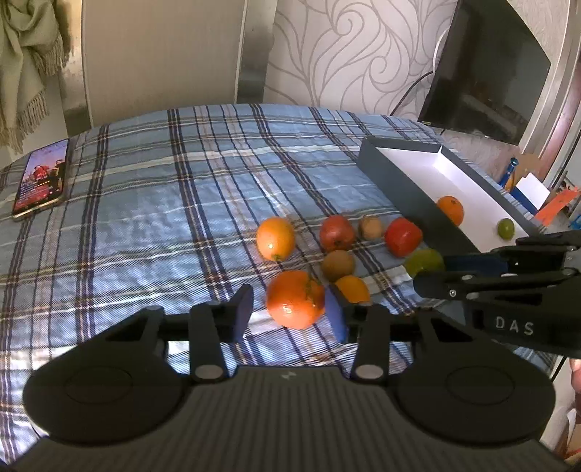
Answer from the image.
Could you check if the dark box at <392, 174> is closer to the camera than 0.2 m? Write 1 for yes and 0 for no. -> 0
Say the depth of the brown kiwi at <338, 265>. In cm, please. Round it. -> Around 20 cm.
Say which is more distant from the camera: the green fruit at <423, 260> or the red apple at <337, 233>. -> The red apple lies farther out.
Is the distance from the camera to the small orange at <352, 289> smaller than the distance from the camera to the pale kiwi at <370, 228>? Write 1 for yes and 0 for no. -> 1
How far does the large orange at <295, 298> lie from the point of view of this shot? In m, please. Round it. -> Maybe 0.14 m.
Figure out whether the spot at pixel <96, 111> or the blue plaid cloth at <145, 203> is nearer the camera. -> The blue plaid cloth at <145, 203> is the nearer one.
